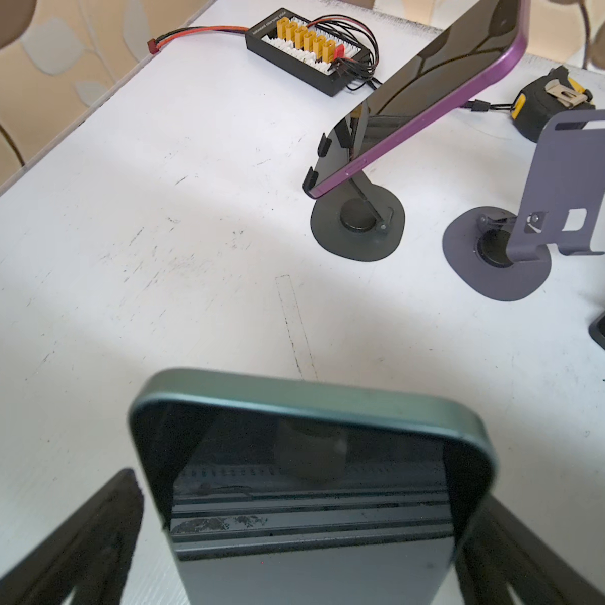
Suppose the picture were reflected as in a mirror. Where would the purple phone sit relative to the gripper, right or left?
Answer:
Left
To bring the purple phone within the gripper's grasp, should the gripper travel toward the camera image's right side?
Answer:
Yes
